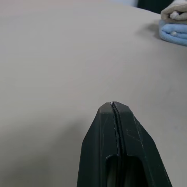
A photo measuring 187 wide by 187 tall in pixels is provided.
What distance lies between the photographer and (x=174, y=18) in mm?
344

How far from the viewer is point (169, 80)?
0.213 m

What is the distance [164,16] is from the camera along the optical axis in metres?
0.358

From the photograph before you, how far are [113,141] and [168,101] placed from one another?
0.142 m

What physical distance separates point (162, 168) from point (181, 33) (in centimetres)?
36.8

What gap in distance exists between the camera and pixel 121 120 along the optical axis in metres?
0.071

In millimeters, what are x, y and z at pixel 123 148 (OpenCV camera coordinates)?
(12, 21, 60)

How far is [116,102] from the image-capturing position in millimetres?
91

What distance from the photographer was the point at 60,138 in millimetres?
123

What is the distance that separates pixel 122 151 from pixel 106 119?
17 mm

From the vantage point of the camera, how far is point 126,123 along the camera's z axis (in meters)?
0.070

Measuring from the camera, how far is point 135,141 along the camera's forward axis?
0.062m

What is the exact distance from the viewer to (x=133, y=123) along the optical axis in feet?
0.230

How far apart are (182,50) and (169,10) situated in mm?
102

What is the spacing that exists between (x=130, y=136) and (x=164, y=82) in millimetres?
170

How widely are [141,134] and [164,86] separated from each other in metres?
0.158

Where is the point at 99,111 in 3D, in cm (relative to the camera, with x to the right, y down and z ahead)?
(0.3, 0.9, 7.8)

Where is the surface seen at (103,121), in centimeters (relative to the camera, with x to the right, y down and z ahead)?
(0.5, 1.3, 7.1)
